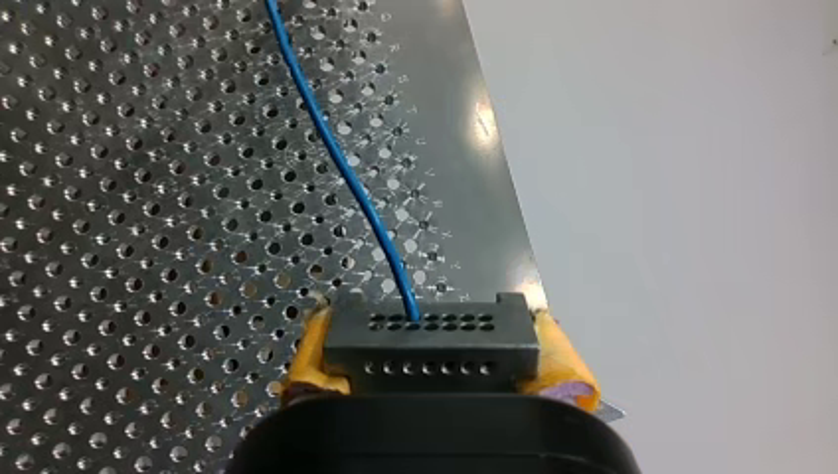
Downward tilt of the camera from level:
82°
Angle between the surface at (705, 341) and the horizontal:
0°
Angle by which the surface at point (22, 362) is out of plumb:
86°
